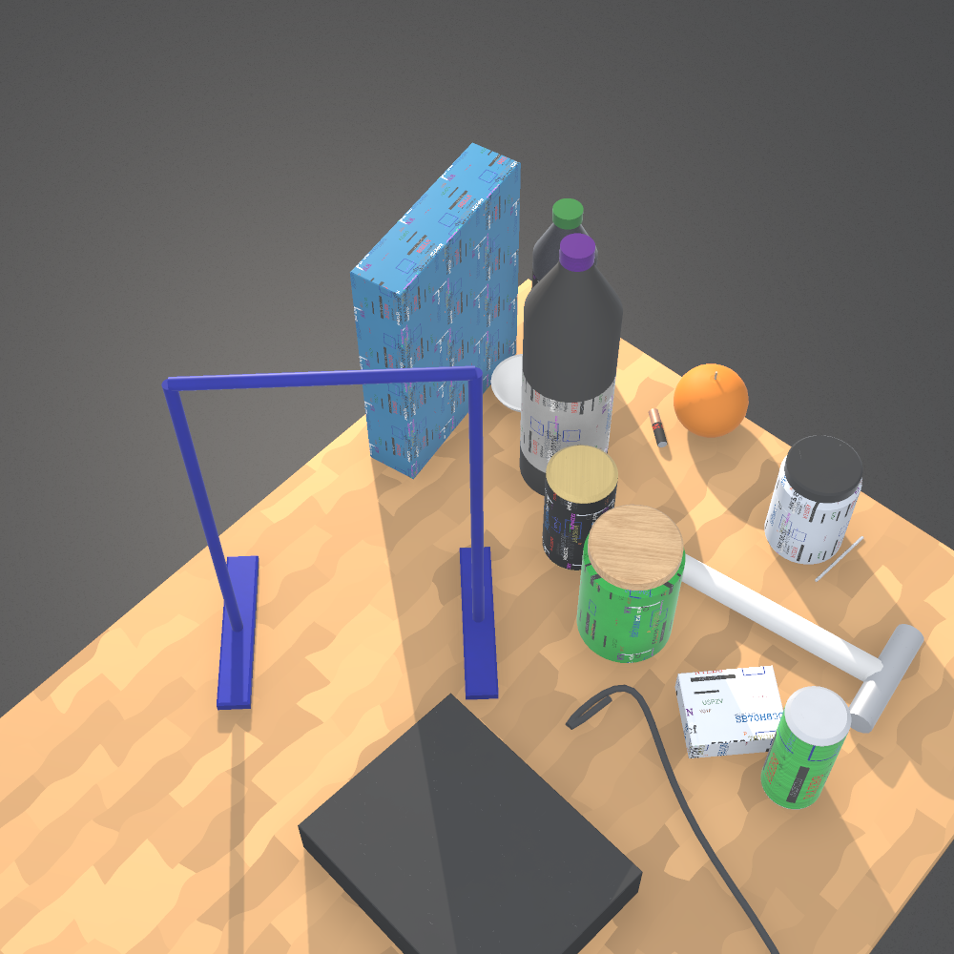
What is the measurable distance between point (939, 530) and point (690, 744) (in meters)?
1.321

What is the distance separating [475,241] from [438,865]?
0.556 meters

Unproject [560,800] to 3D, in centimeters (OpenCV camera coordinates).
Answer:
(7.0, 27.0, 119.9)

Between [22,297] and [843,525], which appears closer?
[843,525]

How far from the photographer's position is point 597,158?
9.777 feet

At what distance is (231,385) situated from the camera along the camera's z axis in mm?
1051

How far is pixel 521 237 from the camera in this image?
9.342 ft

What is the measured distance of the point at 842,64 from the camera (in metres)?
3.154

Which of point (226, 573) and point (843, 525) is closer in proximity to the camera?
point (226, 573)

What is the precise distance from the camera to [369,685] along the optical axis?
131.8 cm

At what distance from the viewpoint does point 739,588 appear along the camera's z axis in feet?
4.418

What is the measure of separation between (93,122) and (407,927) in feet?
7.699

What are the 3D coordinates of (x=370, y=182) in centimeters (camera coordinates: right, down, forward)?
(-21.8, -60.3, 294.3)

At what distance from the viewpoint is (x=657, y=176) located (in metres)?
2.947

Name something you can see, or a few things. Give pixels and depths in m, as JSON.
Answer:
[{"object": "can", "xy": [805, 747], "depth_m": 1.146}, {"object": "hammer", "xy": [819, 641], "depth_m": 1.314}]

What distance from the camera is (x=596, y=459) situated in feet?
4.317

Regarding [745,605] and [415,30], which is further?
[415,30]

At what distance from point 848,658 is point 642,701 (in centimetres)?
19.2
